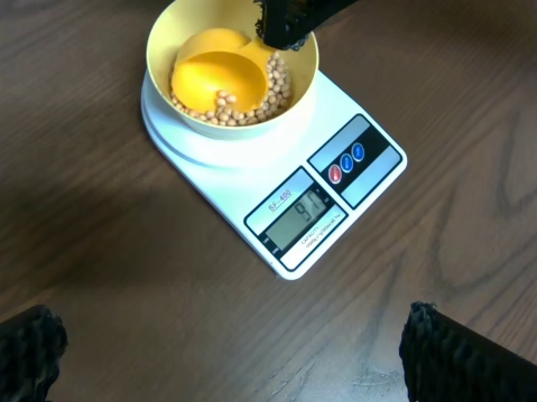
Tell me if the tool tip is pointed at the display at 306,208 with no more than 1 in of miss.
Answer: Nope
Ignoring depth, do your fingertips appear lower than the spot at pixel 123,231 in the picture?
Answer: Yep
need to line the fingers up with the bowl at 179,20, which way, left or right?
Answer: Left
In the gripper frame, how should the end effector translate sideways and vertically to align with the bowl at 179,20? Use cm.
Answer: 4.1 cm left / 7.5 cm up
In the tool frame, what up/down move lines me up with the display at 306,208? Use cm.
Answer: 5.9 cm down
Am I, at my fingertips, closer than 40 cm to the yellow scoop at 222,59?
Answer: Yep
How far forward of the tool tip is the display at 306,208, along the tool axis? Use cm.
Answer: 18.5 cm
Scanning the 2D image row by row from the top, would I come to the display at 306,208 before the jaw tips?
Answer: Yep
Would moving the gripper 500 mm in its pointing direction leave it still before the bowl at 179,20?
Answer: Nope
